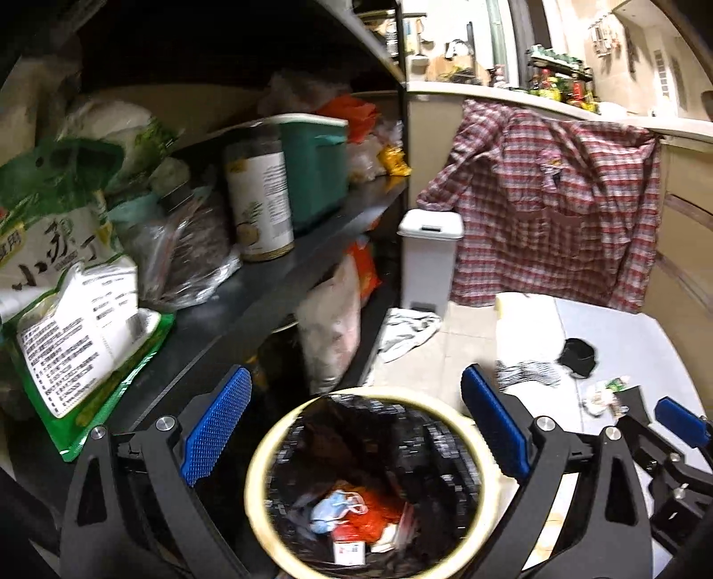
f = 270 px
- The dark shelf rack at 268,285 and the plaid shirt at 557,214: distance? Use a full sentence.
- A string stretched from the dark shelf rack at 268,285 to the plaid shirt at 557,214 would measure 942mm.
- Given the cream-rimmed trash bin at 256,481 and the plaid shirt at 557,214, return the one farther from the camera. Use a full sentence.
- For the cream-rimmed trash bin at 256,481 versus the plaid shirt at 557,214, the deeper object is the plaid shirt.
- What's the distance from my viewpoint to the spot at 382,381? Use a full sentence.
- Relative to the camera, the spot at 382,381 sits at a depth of 723mm.
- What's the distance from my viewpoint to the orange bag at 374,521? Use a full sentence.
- The distance from the camera to the orange bag at 374,521 is 323mm.
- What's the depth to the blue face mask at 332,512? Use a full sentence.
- From the look of it, the blue face mask at 332,512 is 329mm from the camera.
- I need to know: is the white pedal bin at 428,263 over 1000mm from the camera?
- no
